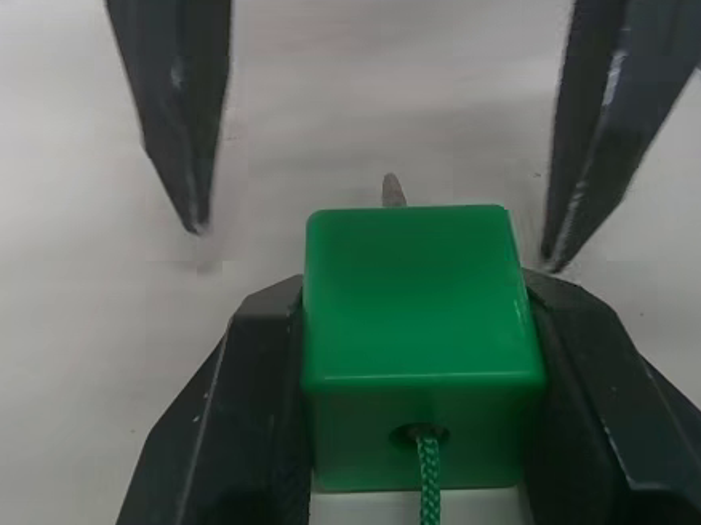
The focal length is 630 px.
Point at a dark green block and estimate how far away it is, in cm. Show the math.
Location: (421, 330)
Opposite edges: (305, 351), (537, 345)
Apparent size = sqrt((537 - 305)^2 + (351 - 345)^2) = 232 px
True size: about 2.7 cm
Distance from the camera = focal length * true size / apparent size = 630 * 2.7 / 232 = 7.3 cm
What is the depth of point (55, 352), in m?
0.11
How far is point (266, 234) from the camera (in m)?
0.13
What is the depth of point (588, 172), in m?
0.09
